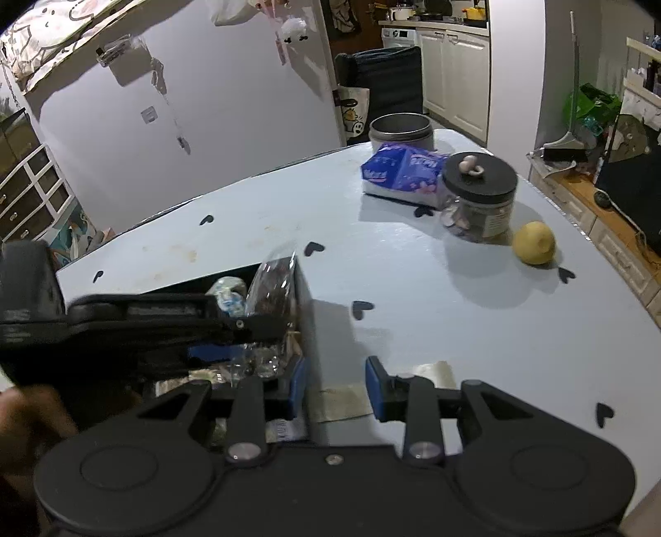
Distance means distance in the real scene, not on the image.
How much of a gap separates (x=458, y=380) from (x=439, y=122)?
2.52m

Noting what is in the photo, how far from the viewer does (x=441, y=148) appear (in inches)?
20.26

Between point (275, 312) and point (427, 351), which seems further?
point (427, 351)

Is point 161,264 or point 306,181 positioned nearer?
point 161,264

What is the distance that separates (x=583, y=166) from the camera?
1134mm

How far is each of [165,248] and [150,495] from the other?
0.52 m

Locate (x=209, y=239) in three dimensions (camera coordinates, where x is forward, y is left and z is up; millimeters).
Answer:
(455, 202, 75)

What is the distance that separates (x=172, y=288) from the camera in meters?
0.30

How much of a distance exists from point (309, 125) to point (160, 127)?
575 millimetres

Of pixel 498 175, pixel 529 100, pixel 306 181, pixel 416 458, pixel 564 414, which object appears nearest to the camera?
pixel 416 458

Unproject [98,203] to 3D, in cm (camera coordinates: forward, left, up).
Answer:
(98.0, 101.3, 35.7)

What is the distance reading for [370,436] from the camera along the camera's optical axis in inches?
9.47

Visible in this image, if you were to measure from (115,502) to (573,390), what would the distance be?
1.081 ft

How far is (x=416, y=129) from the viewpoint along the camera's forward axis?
0.47 metres

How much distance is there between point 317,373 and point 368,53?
1.23 metres

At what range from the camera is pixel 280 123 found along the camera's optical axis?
3.376ft

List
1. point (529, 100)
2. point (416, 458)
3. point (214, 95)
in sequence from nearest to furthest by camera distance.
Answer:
point (416, 458) < point (214, 95) < point (529, 100)

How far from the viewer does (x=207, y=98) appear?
2.857ft

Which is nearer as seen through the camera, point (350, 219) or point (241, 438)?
point (241, 438)

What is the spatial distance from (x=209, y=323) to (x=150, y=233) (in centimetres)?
48.2

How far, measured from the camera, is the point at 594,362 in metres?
0.23

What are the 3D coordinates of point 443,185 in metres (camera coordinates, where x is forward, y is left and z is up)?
(0.347, -0.131, 0.125)

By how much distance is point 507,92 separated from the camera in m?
1.29
